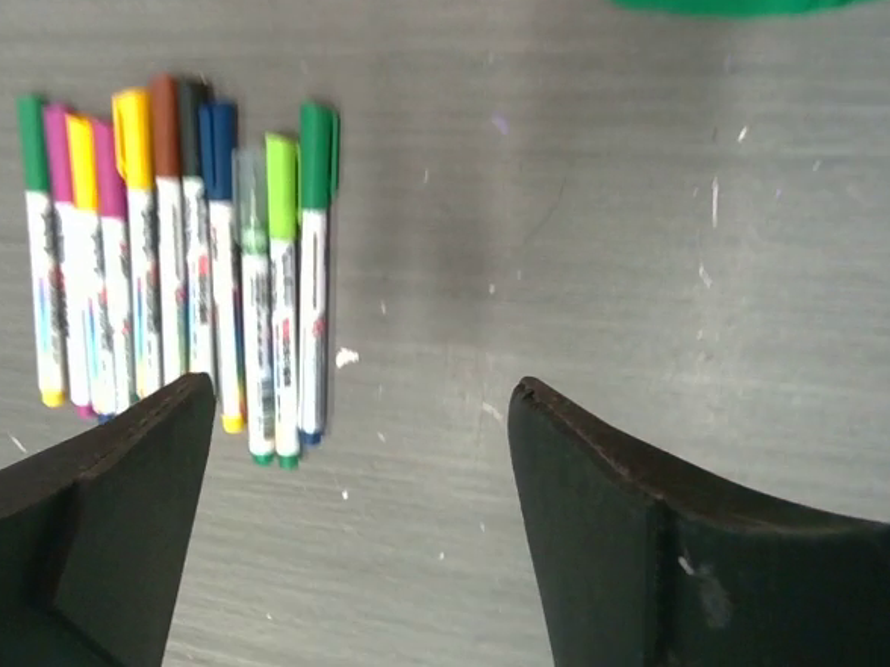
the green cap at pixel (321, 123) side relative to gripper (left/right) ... left
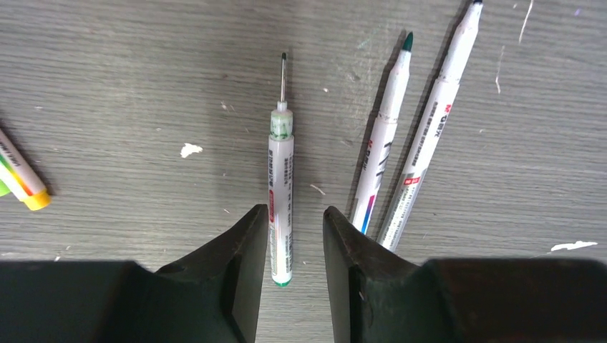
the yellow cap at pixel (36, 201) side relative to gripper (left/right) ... left
